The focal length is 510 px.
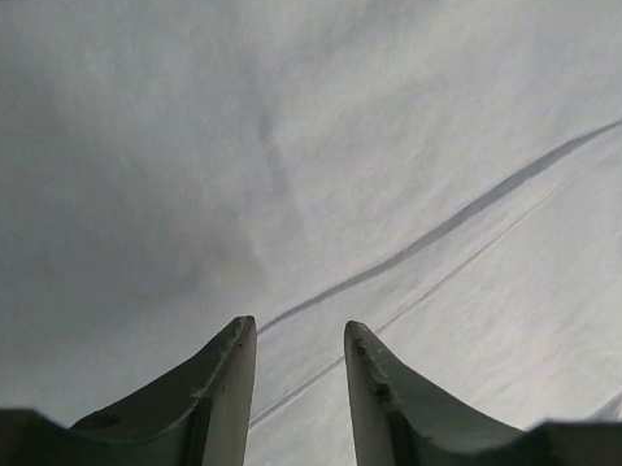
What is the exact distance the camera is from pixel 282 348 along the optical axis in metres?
0.189

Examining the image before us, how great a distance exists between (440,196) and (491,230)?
1.65 inches

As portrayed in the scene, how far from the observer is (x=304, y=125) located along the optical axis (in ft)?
0.545

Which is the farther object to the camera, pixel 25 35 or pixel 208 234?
pixel 208 234

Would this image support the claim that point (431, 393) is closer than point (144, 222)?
Yes

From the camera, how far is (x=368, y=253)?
199 millimetres

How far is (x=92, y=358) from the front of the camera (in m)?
0.150

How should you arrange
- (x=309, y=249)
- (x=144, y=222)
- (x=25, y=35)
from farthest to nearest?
1. (x=309, y=249)
2. (x=144, y=222)
3. (x=25, y=35)

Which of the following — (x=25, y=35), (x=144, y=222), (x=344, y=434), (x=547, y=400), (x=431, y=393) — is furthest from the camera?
(x=547, y=400)

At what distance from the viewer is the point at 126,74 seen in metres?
0.134

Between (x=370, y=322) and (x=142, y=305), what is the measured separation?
0.097 meters

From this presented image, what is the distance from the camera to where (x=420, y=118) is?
0.193 meters

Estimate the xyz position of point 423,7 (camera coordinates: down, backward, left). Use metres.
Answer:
(-0.077, -0.179, -0.039)

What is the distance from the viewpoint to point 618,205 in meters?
0.292

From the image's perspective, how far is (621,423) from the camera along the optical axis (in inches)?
1.31

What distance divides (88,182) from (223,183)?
39 mm

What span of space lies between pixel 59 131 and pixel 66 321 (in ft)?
0.176

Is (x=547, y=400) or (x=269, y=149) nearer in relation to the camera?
(x=269, y=149)

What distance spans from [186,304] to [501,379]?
199mm

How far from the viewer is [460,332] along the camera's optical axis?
24.7 cm

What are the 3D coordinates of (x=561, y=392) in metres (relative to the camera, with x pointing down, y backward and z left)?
(0.105, -0.325, -0.164)

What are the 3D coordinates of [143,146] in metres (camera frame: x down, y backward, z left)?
(-0.024, -0.141, 0.046)

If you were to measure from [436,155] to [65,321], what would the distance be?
5.75 inches
